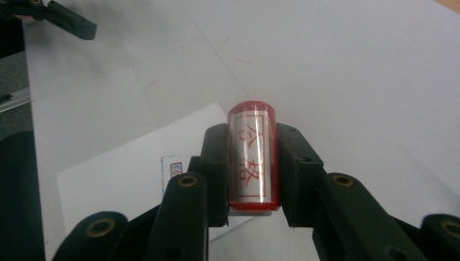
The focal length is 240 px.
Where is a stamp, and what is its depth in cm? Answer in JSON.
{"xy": [252, 156], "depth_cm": 9.1}
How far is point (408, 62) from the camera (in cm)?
25.4
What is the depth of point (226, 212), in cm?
7.9
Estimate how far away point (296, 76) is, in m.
0.247
